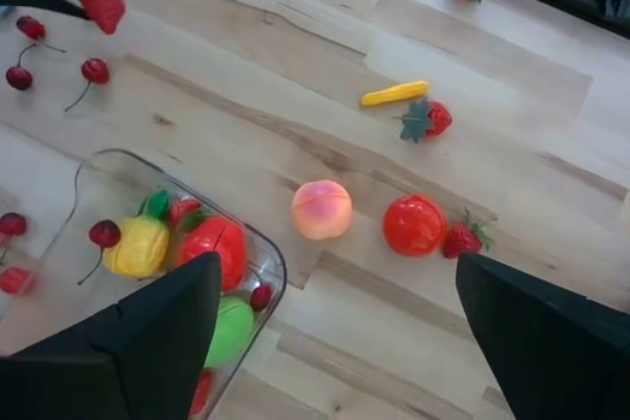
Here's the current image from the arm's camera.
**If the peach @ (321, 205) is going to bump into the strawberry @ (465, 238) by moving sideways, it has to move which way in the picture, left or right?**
right

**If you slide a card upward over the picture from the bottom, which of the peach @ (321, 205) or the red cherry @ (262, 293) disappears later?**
the peach

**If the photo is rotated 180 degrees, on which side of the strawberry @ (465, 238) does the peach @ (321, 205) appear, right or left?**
right

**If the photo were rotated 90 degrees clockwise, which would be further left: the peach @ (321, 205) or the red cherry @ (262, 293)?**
the red cherry

